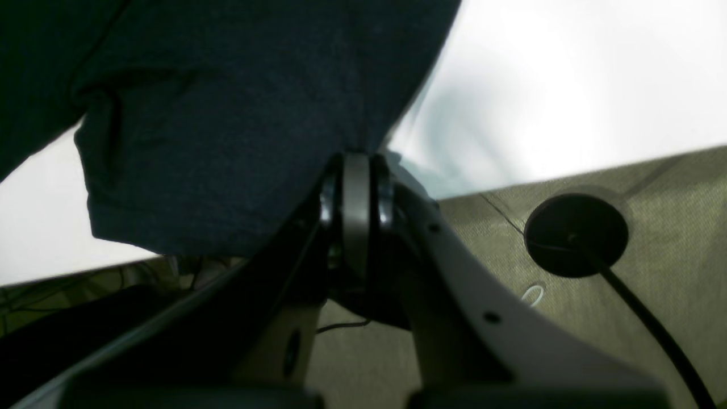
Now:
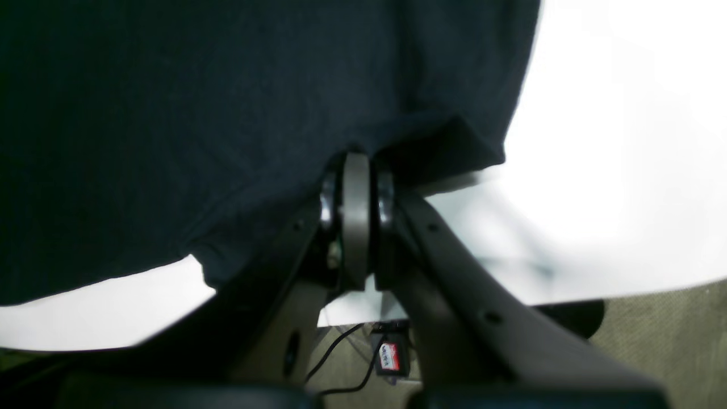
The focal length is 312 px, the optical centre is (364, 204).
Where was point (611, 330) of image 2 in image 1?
[632, 260]
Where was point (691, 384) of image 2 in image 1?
[712, 312]
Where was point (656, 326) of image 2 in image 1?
[680, 255]
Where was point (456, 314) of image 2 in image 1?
on the gripper
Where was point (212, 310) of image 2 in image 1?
on the gripper
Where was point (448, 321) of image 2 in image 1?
on the gripper
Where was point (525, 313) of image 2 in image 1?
on the gripper
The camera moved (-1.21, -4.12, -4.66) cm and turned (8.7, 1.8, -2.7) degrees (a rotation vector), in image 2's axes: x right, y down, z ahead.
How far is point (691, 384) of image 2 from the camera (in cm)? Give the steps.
Match in image 1: (712, 312)
Lens distortion: too large to triangulate
Depth ≈ 73.8 cm
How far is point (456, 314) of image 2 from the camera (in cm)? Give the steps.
Match in image 1: it moves with the camera, so can't triangulate
Depth ≈ 5.9 cm
